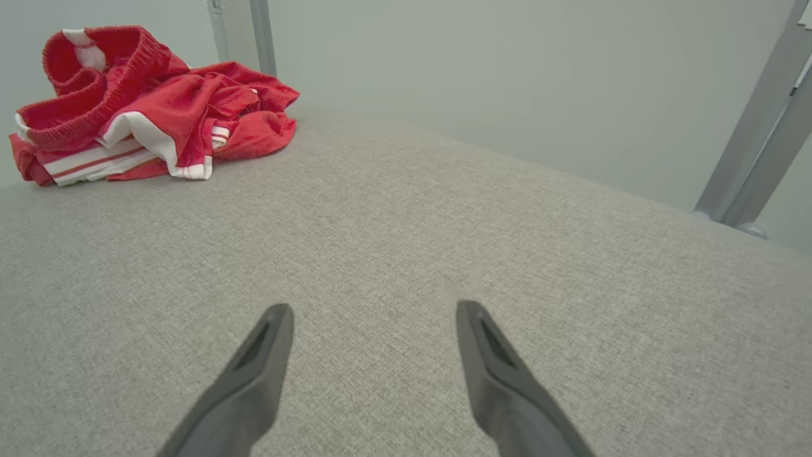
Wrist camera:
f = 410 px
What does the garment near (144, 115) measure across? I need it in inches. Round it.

5

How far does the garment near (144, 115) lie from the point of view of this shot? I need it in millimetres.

309

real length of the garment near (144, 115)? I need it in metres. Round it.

0.25

